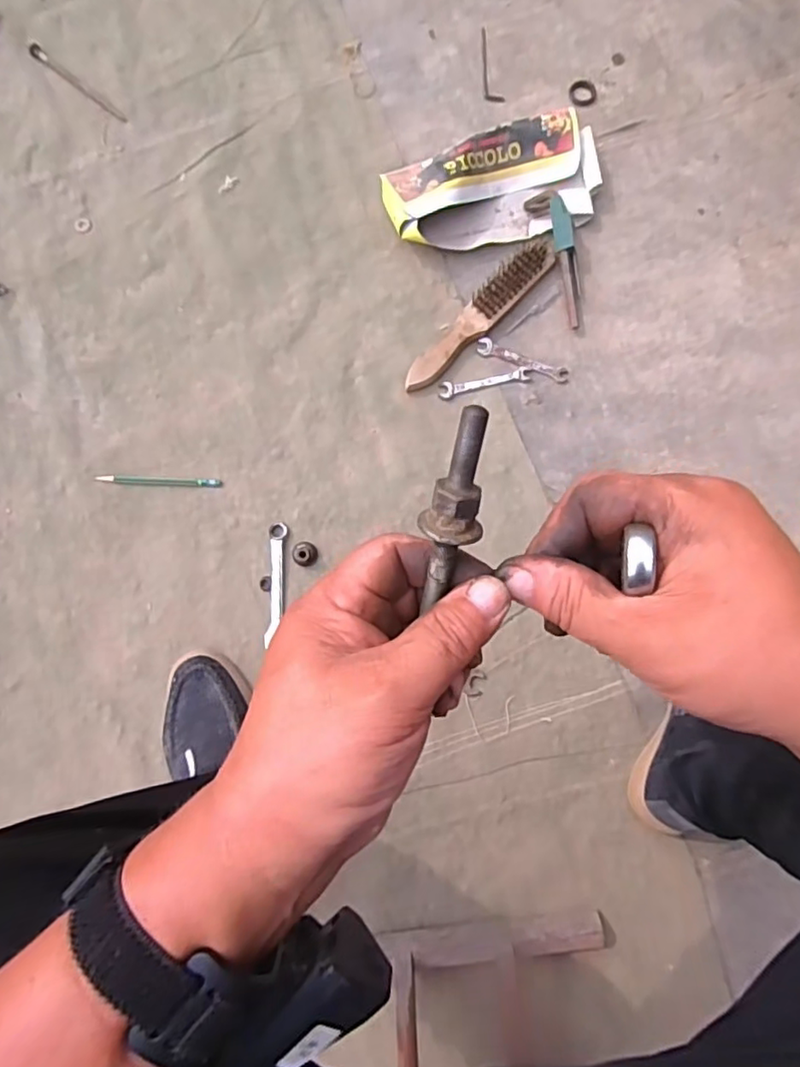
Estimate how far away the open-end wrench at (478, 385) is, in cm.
75.2
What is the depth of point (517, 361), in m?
0.757
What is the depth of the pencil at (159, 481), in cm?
73.8
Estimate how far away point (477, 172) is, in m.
0.742
